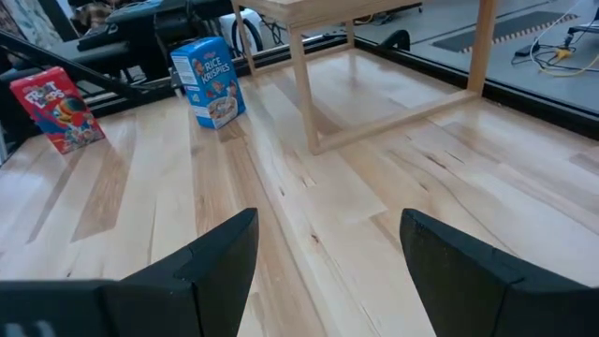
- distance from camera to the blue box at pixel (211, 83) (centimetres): 45.8
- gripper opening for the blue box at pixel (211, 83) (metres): 0.086
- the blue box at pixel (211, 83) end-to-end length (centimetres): 12.7
